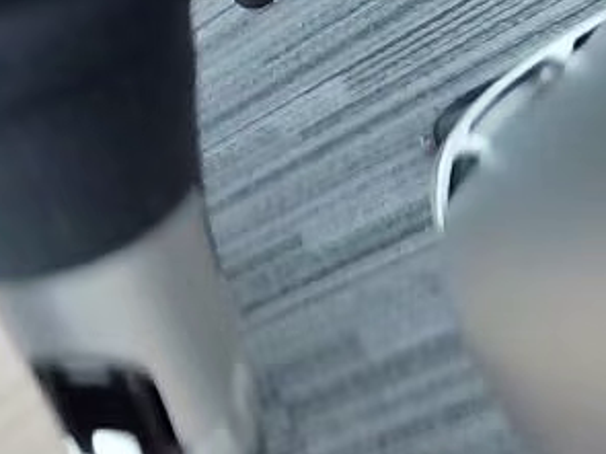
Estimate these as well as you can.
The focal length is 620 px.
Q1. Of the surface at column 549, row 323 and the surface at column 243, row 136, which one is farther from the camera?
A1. the surface at column 243, row 136

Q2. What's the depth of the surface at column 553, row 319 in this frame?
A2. around 20.4 centimeters

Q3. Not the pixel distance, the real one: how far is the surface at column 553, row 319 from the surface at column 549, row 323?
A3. around 0.2 centimeters

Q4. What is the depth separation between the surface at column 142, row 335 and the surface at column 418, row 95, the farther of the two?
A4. around 50.6 centimeters

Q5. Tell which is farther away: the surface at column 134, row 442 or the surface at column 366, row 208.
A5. the surface at column 366, row 208

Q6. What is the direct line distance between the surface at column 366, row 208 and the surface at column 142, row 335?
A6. around 52.5 centimeters

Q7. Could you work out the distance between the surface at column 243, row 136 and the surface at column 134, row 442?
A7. around 53.5 centimeters

